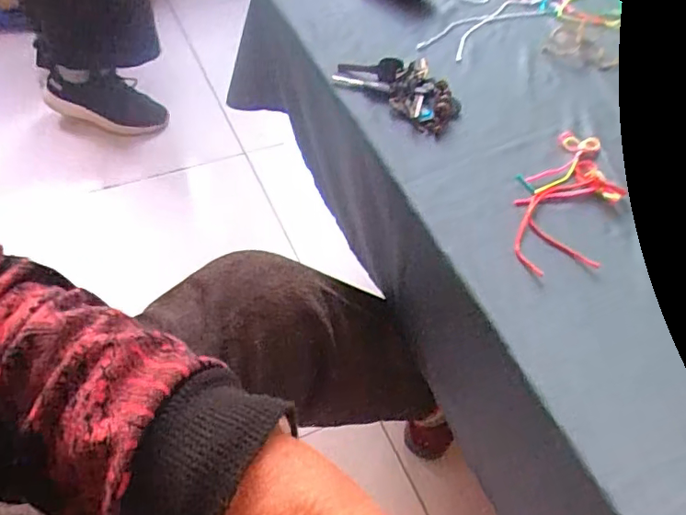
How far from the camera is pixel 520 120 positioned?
23.88 inches

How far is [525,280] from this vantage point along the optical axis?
463 mm

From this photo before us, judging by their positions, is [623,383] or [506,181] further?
[506,181]

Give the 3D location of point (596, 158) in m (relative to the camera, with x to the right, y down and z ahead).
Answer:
(0.266, -0.104, 0.573)

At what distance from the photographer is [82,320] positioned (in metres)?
0.243

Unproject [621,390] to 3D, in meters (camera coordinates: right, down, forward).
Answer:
(0.208, 0.099, 0.408)

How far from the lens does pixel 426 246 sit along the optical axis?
19.83 inches

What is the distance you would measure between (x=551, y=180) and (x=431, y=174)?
12.0 centimetres

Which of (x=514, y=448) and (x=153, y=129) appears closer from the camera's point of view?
(x=514, y=448)

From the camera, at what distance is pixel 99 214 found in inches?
52.04

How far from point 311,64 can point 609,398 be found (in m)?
0.526

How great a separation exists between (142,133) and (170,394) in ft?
3.587

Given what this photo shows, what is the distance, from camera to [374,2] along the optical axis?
0.786m

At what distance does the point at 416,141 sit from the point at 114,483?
457 mm

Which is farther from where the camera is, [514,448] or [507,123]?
[507,123]

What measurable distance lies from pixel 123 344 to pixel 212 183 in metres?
1.004

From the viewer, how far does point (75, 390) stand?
0.723ft

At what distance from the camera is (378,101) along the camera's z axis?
62.0cm

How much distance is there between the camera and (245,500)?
0.655ft

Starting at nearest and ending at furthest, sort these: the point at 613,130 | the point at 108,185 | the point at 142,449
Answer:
1. the point at 142,449
2. the point at 613,130
3. the point at 108,185

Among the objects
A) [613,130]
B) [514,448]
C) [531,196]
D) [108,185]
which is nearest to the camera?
[514,448]

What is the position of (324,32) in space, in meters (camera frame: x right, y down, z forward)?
(-0.024, -0.288, 0.700)

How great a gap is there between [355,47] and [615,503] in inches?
23.07
